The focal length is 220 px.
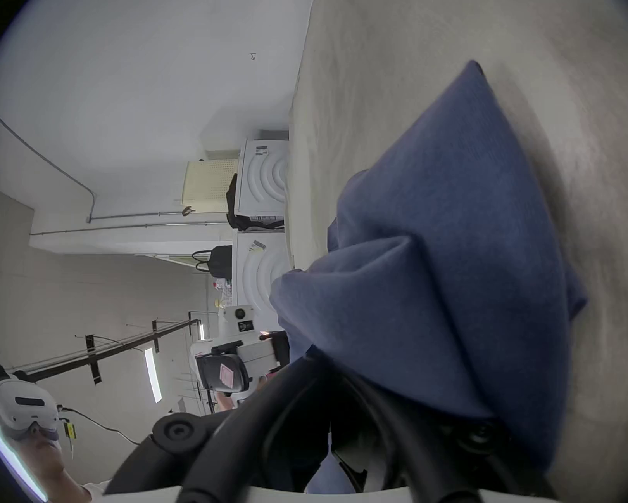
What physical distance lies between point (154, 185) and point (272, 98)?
184.7cm

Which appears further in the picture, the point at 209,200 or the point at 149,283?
the point at 149,283

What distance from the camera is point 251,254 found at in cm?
122.6

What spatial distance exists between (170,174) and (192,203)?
81.6 cm

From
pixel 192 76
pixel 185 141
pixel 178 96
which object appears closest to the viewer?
pixel 192 76

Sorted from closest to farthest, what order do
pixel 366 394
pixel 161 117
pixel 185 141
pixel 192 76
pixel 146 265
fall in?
pixel 366 394 → pixel 192 76 → pixel 161 117 → pixel 185 141 → pixel 146 265

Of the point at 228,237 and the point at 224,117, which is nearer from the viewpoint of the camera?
the point at 224,117

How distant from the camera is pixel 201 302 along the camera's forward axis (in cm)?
561.7

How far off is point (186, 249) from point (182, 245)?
179 mm

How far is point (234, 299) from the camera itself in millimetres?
1172

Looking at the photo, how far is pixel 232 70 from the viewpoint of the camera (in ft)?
2.878

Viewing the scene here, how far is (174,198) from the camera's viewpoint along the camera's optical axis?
2101mm

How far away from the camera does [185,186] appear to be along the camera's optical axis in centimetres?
148.3

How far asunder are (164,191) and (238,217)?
1.546 meters

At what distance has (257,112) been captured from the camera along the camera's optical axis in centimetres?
124.9

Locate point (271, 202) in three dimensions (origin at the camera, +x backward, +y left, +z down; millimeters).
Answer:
(-1291, 260, -293)

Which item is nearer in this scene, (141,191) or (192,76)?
(192,76)

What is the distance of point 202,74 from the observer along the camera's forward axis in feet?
2.828

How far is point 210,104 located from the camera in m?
1.119

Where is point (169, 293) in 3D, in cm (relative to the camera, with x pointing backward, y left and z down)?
(-485.2, 370.9, 107.3)

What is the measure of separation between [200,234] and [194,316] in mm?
4465

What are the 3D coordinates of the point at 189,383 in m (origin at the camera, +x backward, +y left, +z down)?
(-4.082, 2.979, 3.069)

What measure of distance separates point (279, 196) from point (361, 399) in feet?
4.323
